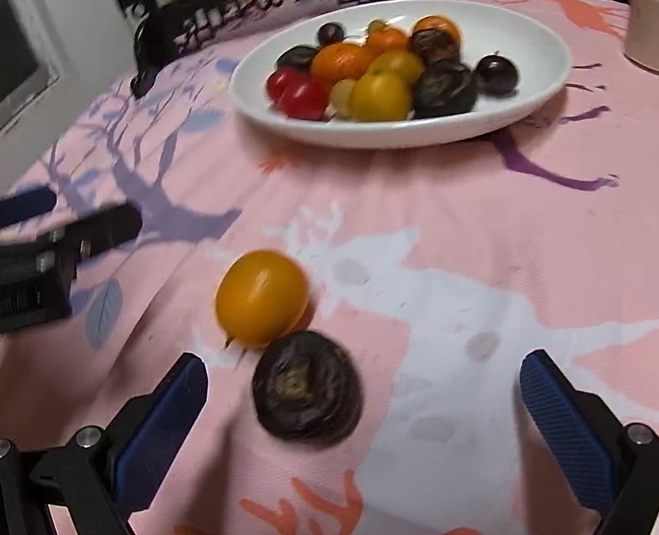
What distance separates the spot at pixel (263, 130) from the camera? Answer in cm. -> 26.0 cm
Am I right that the dark wrinkled fruit at pixel (308, 386) is closer to the camera than the pink drink can at pixel (658, 28), or not? (yes/no) -> yes
depth of the loose yellow-orange fruit at pixel (261, 296)
Answer in cm. -> 13.7 cm
does the spot at pixel (55, 156) exceed 20 cm in distance from the camera
(yes/no) -> yes
Given 60 cm, is the spot at pixel (243, 2) nearer the camera than that? (yes/no) -> yes
Which is nearer in depth, the spot at pixel (453, 228) or the white plate at pixel (531, 49)? -> the spot at pixel (453, 228)
